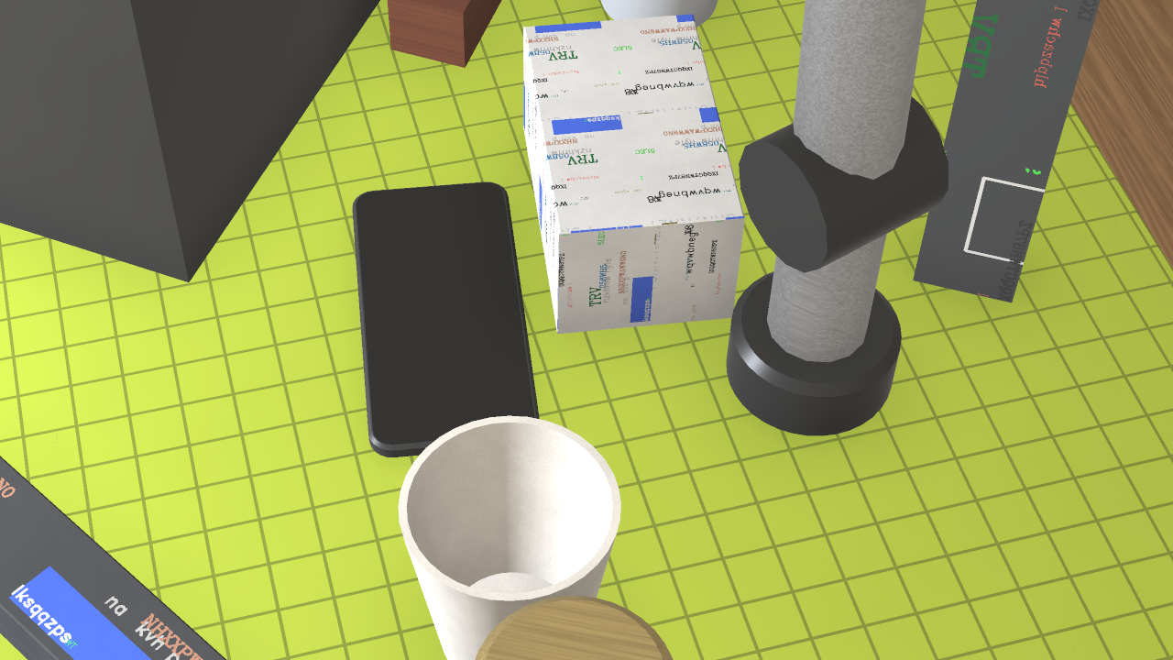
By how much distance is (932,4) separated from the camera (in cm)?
100.7

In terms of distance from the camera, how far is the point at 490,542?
76.6 centimetres

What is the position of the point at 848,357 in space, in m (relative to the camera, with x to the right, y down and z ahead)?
(0.108, 0.011, 0.814)

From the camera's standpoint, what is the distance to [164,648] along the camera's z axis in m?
0.723

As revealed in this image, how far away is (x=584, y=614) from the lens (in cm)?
63.3

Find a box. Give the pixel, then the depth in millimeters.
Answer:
(630, 174), 834 millimeters

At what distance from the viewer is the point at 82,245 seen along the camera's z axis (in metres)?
0.887

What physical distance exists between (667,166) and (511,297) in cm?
9.2

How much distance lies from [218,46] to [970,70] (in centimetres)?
31.4

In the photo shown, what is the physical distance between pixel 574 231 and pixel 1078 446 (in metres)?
0.232

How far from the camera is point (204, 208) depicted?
87.1cm

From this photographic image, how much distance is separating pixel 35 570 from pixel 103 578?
26 mm

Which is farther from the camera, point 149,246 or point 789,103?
point 789,103

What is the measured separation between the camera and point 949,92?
3.169 feet

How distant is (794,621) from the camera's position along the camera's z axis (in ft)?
2.538

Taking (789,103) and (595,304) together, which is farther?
(789,103)

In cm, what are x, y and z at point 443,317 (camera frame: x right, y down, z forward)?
(-6.2, -0.5, 85.8)

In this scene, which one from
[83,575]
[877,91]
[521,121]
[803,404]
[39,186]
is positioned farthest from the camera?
[521,121]
